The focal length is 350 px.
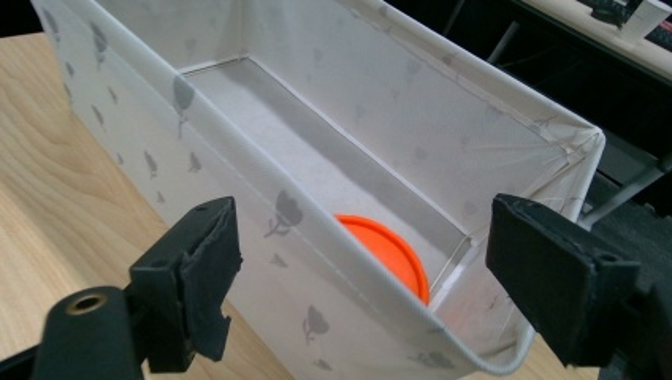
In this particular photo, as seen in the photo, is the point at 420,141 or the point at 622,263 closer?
the point at 622,263

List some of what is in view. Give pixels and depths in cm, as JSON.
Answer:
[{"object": "orange disc", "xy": [384, 247], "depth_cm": 38.8}]

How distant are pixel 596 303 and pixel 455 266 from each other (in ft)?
1.17

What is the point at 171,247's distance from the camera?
69mm

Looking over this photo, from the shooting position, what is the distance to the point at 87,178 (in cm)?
35.5

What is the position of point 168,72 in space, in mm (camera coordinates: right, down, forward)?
(-95, -67, 196)

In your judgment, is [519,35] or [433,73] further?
[519,35]

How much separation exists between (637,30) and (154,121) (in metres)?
1.18

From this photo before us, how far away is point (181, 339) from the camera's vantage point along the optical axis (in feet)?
0.22

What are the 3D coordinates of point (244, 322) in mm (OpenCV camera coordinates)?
(-81, 118, 306)

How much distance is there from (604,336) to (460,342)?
7.9 centimetres

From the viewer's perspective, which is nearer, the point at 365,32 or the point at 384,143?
the point at 365,32

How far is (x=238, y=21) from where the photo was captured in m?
0.52

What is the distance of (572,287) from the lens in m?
0.07

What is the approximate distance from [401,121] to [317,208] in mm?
307

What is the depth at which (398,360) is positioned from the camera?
17.0 cm

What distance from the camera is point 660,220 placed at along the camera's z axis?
1810 millimetres

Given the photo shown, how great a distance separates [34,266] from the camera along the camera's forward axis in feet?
0.95
